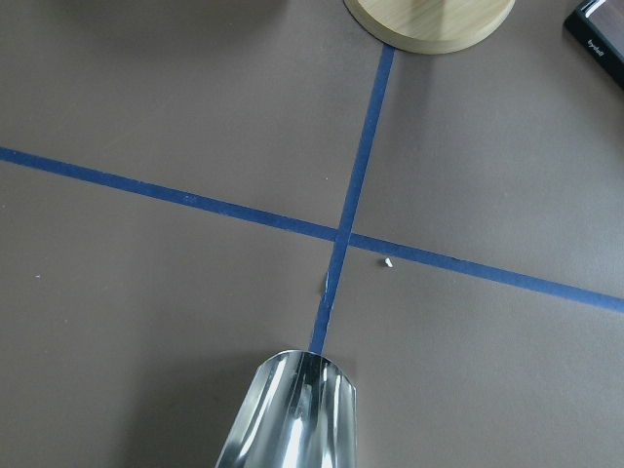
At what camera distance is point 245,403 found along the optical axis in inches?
12.19

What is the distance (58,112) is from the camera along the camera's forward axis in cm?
34.8

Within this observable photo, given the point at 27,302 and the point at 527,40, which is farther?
the point at 527,40

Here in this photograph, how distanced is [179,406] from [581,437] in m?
0.30

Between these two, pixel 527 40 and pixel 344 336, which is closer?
pixel 344 336

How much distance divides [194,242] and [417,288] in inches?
6.77

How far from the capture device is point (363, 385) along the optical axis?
33.3cm

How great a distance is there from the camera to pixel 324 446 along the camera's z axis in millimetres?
309

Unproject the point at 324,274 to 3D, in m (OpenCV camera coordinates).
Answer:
(0.008, 0.032, 0.339)

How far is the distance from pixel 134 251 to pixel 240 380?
12.5cm

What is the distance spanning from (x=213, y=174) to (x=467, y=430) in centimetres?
26.9

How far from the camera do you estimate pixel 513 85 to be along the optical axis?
357mm

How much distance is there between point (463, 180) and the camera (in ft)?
1.14

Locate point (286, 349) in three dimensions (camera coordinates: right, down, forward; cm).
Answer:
(-2.0, 8.7, 33.4)

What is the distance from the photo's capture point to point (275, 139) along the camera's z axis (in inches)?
13.73

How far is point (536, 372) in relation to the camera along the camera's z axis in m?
0.34
